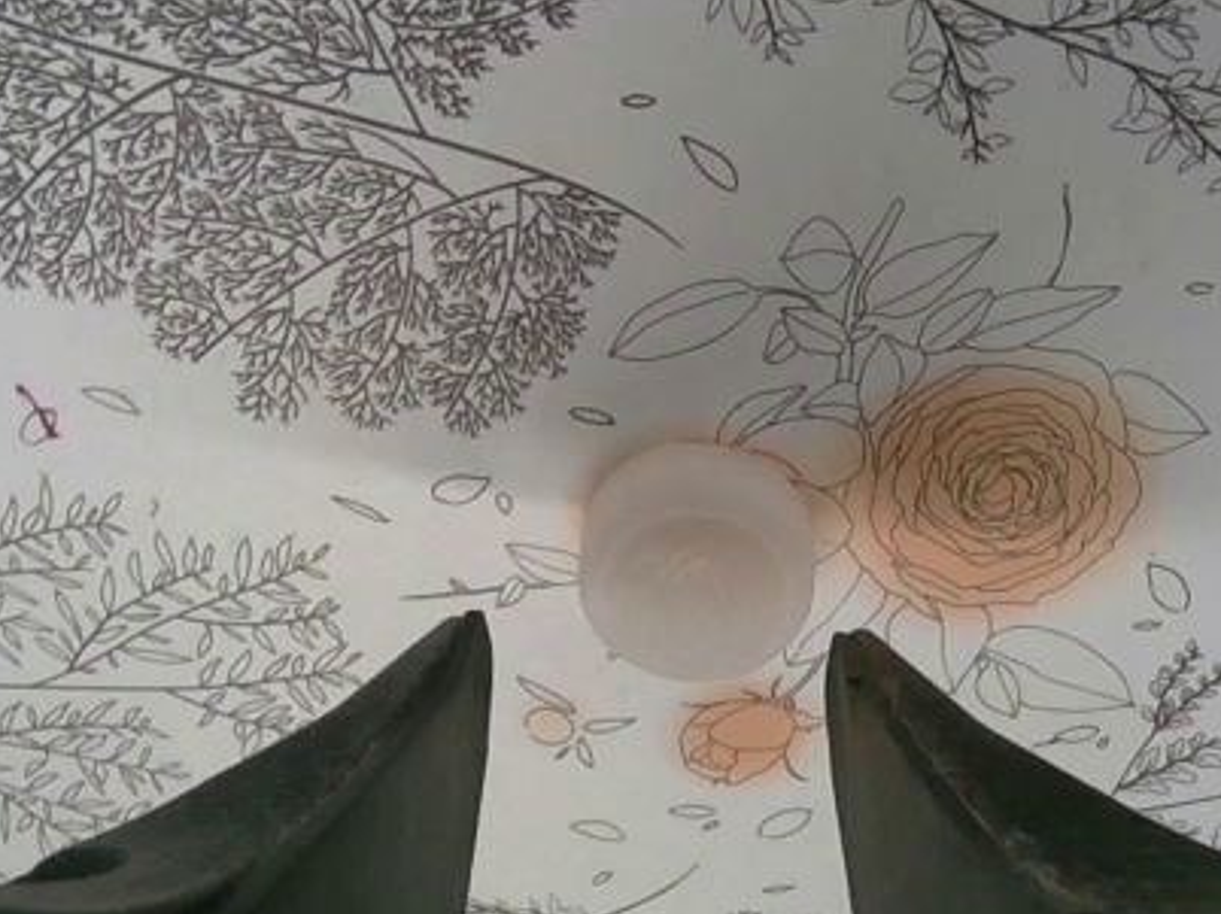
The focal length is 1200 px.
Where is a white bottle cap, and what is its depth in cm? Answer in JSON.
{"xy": [700, 560], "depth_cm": 15.9}
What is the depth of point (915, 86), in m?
0.14
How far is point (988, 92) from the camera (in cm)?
13.8
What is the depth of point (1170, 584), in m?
0.17
